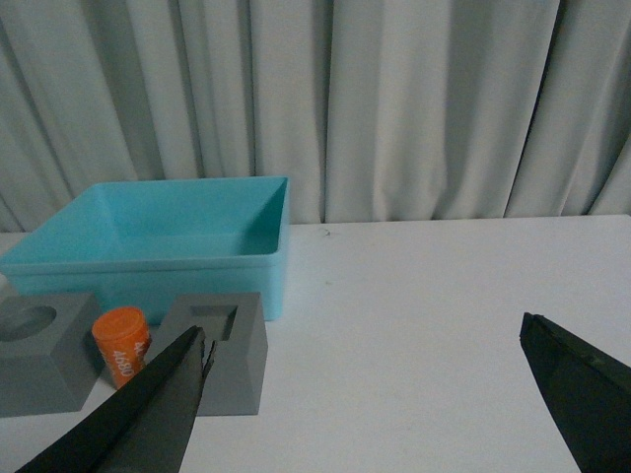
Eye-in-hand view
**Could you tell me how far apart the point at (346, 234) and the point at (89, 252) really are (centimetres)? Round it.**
40

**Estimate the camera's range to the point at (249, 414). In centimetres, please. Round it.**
38

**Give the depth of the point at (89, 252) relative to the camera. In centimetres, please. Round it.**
58

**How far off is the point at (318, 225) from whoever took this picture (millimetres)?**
692

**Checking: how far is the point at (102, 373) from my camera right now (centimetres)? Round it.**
42

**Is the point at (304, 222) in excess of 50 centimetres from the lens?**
yes

